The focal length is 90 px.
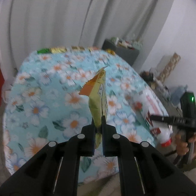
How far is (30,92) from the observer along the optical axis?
218 mm

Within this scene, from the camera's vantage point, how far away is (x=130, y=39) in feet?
4.17

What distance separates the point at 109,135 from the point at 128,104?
0.23m

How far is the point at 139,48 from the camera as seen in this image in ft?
4.38

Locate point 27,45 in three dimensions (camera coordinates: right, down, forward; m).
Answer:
(-0.805, -0.590, 0.697)

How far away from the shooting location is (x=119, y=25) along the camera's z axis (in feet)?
3.57

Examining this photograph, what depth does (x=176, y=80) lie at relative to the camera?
1.34 metres

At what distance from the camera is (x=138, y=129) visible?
238 millimetres

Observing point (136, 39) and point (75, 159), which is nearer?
point (75, 159)

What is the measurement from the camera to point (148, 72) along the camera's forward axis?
1498mm

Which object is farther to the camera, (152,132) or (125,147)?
(152,132)

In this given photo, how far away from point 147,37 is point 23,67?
5.868ft

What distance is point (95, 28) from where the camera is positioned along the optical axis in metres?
0.92

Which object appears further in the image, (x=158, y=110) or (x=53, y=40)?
(x=53, y=40)

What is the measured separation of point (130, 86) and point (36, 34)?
107.3 centimetres

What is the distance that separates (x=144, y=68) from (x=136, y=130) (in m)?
1.73

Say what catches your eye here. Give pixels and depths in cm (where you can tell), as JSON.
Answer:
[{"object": "desk", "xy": [38, 105], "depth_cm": 20.3}, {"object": "yellow-and-orange foil snack wrapper", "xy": [98, 96]}]

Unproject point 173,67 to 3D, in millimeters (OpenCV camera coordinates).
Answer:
(1449, -568, 1265)
